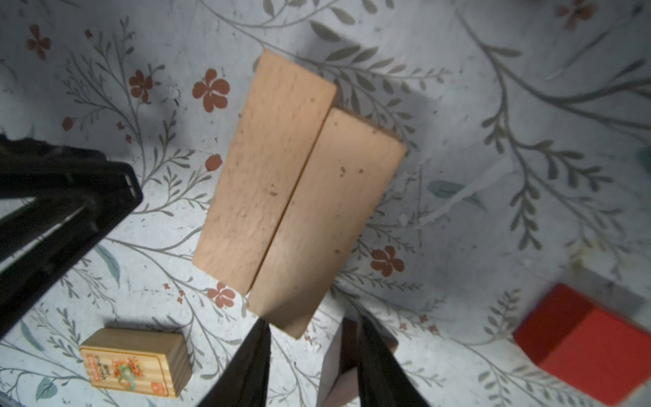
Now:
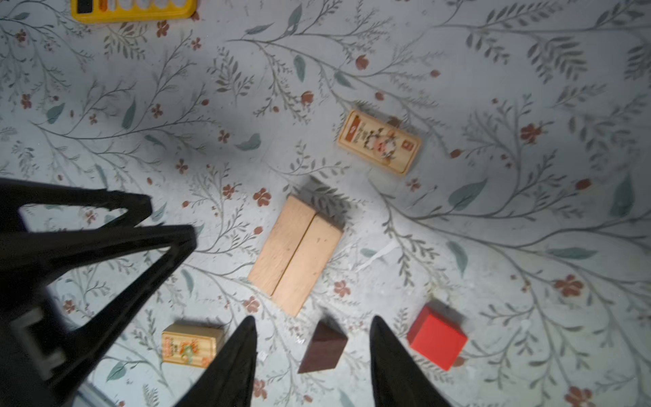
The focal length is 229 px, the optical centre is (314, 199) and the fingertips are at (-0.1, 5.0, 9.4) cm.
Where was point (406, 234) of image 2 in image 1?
[538, 142]
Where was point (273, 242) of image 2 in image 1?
[237, 180]
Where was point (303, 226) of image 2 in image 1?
[305, 134]
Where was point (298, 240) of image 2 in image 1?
[296, 170]
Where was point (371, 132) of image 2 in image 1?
out of view
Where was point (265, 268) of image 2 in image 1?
[226, 240]
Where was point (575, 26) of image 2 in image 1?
out of view
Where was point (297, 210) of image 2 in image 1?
[286, 92]
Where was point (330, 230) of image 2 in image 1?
[373, 142]
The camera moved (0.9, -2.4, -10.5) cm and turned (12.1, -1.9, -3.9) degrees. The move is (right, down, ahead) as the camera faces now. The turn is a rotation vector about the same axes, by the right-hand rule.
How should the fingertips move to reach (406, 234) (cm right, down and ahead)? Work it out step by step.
In image 1: (538, 142)
Lens distortion: small
With the camera's turn undone = (538, 142) rotated by (-12.1, 1.9, 3.9) degrees = (550, 206)
Disparity in x = 550 - 406 = 144 px
Pixels from centre = 550 - 314 = 236 px
Depth = (focal length × move right - pixels from centre × move ahead) / disparity = (229 × 0.9 - 236 × (-10.5)) / 144 = (206.1 - (-2478)) / 144 = 2684.1 / 144 = 18.6 cm
Right of the camera ≈ 7.6 cm
Down from the camera ≈ 2.7 cm
From the fingertips = (right, down, depth) - fingertips = (7.6, 2.7, 18.6) - (-0.1, 5.0, 9.4) = (7.7, -2.3, 9.2) cm
Between the fingers? no
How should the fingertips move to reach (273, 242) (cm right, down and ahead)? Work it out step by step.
In image 1: (237, 180)
Lens distortion: small
With the camera's turn undone = (237, 180) rotated by (-12.1, 1.9, 3.9) degrees = (245, 224)
Disparity in x = 245 - 273 = -28 px
Pixels from centre = 245 - 314 = -69 px
Depth = (focal length × move right - pixels from centre × move ahead) / disparity = (229 × 0.9 - (-69) × (-10.5)) / (-28) = (206.1 - 724.5) / (-28) = -518.4 / (-28) = 18.5 cm
Right of the camera ≈ -3.3 cm
Down from the camera ≈ 3.3 cm
From the fingertips = (right, down, depth) - fingertips = (-3.3, 3.3, 18.5) - (-0.1, 5.0, 9.4) = (-3.2, -1.7, 9.1) cm
Between the fingers? no
